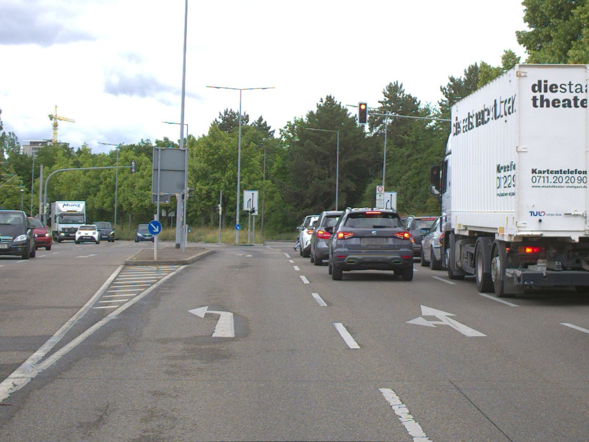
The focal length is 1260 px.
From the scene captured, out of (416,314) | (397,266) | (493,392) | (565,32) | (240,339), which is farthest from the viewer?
(565,32)

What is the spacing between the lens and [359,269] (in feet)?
87.5

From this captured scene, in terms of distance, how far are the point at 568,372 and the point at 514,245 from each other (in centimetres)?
974

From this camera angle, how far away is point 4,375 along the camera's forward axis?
11132mm

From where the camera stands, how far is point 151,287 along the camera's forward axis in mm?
23871

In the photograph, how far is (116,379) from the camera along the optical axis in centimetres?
1095

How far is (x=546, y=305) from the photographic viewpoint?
2013cm

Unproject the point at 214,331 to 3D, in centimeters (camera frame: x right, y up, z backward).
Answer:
(-96, -132, -1521)

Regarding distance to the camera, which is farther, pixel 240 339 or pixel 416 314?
pixel 416 314

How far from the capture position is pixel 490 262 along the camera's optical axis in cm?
2316

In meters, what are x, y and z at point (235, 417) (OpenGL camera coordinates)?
(-0.42, -1.39, -9.04)

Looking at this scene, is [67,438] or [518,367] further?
[518,367]

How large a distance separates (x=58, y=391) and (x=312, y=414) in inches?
87.7

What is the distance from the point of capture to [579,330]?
1571cm

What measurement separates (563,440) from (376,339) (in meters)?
6.43

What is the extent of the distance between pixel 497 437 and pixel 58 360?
5400mm

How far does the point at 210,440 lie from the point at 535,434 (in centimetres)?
216

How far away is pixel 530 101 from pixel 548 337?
531cm

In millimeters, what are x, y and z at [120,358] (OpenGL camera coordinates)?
(-1715, -1345, -12432)

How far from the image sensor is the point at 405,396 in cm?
1002

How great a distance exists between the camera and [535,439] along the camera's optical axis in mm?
8316

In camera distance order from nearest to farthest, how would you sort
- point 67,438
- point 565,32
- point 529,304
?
1. point 67,438
2. point 529,304
3. point 565,32
